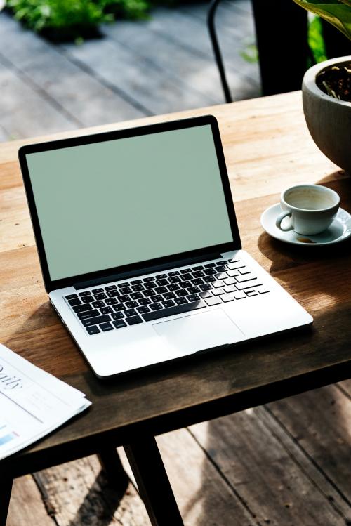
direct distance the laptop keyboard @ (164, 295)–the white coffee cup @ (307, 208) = 0.3 m
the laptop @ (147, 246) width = 0.3 m
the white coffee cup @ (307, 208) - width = 0.1 m
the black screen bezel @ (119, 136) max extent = 0.3 m
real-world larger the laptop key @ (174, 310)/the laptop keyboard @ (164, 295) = the laptop keyboard
